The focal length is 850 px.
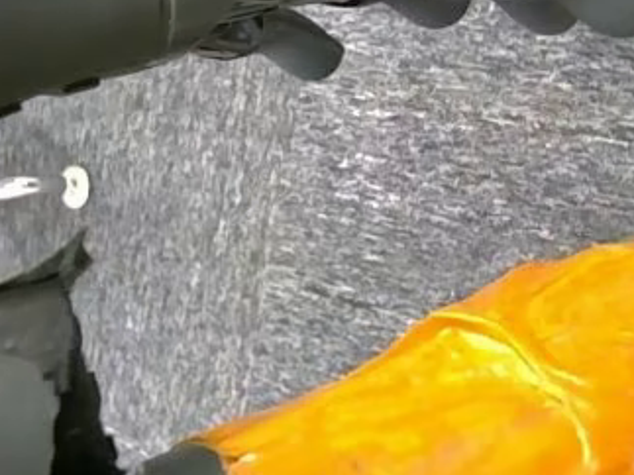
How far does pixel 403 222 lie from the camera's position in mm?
641

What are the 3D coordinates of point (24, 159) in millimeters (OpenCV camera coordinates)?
(-291, -79, 907)

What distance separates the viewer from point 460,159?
61.0 centimetres

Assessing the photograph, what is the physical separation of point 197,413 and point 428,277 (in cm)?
26.9

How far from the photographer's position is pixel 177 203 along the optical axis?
78.1 centimetres

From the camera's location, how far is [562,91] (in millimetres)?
562

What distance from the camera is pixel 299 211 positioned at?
0.70 metres

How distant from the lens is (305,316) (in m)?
0.70

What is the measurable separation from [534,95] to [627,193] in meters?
0.10

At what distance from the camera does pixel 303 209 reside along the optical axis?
0.70 metres

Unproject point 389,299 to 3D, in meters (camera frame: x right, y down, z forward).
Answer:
(0.057, 0.047, 0.650)

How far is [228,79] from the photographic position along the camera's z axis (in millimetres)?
744

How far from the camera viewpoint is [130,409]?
0.82 m

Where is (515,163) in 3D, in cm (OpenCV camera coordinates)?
(14.0, -5.2, 58.5)
